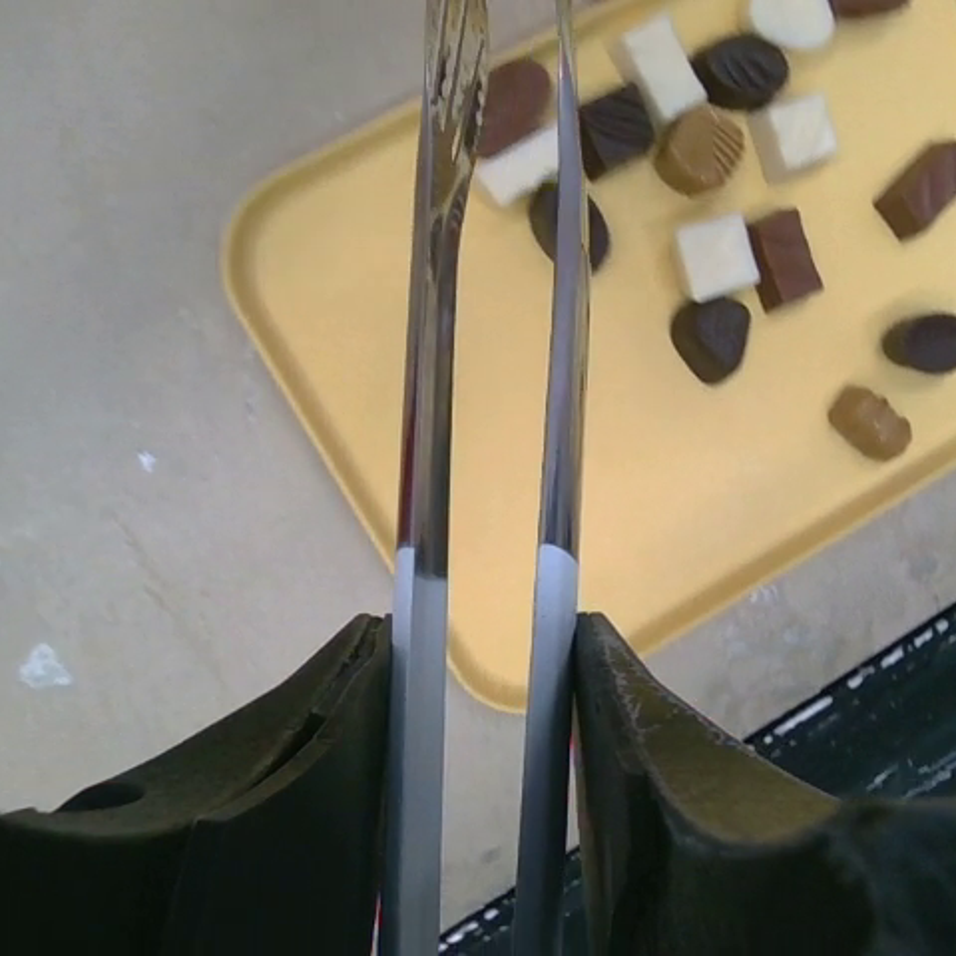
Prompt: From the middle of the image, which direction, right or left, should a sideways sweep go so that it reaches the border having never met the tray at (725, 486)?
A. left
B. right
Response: A.

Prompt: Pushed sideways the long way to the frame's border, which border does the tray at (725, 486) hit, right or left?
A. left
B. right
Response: A.

